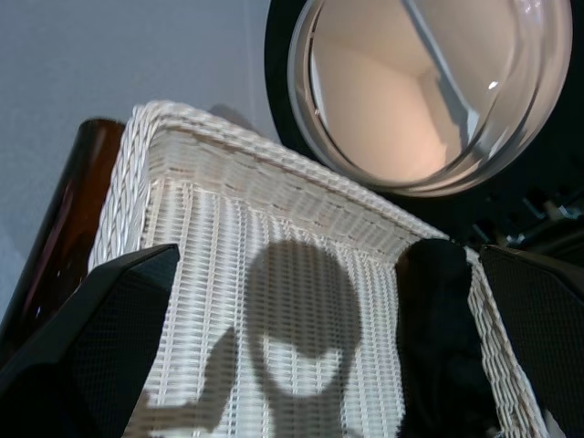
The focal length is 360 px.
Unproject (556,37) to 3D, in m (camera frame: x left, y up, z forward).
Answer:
(-0.225, 0.156, 0.301)

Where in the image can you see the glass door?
(430, 91)

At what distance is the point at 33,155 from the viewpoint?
560 millimetres

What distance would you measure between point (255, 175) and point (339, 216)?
0.320 ft

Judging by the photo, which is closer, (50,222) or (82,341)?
(82,341)

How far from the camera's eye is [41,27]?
66.1 centimetres

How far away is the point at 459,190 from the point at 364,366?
225 millimetres

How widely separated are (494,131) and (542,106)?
0.044 meters

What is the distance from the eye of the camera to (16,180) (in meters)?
0.535

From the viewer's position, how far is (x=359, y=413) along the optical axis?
304 mm

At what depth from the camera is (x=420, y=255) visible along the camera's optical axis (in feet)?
1.263

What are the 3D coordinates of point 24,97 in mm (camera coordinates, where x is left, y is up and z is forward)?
(444, 210, 593)

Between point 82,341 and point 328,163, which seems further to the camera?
point 328,163

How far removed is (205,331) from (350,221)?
0.176m

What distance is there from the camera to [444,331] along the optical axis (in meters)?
0.347

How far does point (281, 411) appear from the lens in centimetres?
26.3

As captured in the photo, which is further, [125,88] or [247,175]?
[125,88]

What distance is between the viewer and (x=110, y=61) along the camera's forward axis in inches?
27.66
